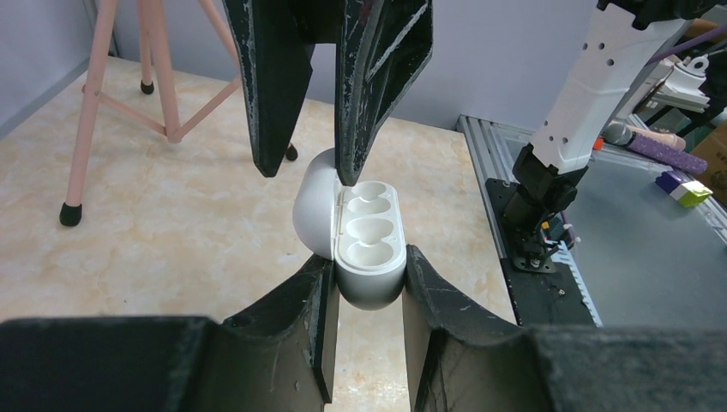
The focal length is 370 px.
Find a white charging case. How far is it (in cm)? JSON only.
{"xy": [346, 218], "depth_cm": 12.9}
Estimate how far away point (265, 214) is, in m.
0.506
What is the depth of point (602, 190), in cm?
75.2
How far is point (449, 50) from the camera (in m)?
0.725
